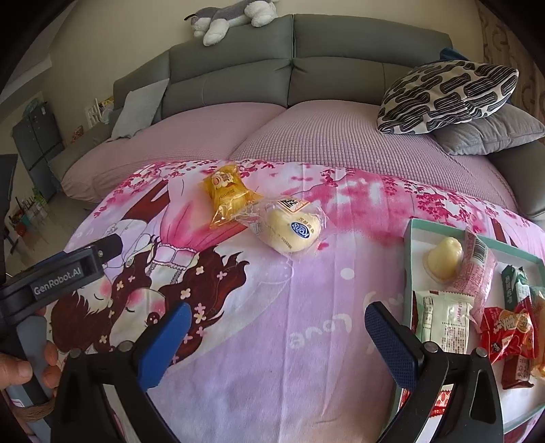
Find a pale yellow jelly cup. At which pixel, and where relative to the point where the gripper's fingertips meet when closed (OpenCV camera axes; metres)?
(442, 260), offset (0.168, -0.016, 0.034)

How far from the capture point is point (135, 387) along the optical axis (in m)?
0.042

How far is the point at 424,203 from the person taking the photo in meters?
0.242

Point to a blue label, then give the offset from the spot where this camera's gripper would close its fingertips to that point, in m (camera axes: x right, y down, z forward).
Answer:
[300,230], offset (0.020, -0.046, 0.052)

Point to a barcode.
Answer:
(480, 250)

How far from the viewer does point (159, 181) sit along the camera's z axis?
1.153ft

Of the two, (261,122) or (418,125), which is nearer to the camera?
(418,125)

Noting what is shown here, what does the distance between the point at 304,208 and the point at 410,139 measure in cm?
37.0

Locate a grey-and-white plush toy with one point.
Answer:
(231, 17)

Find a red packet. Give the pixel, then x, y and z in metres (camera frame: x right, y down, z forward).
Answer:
(413, 306), at (0.117, 0.056, 0.145)

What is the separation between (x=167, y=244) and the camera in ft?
0.800

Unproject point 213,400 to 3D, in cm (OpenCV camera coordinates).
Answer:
(-5.1, 13.1, 13.0)

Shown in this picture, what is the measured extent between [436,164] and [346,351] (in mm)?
386

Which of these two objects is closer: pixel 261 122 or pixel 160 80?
pixel 261 122

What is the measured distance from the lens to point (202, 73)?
0.797 m

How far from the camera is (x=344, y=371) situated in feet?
0.449

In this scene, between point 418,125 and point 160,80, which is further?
point 160,80

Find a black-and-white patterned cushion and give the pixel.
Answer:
(446, 95)

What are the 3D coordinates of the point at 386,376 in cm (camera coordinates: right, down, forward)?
(9.0, 11.0, 12.7)

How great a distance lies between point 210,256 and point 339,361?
0.559 feet

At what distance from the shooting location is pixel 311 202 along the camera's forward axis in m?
0.270

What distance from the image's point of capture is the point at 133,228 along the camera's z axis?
26.1cm

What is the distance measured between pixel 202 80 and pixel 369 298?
1.157 metres
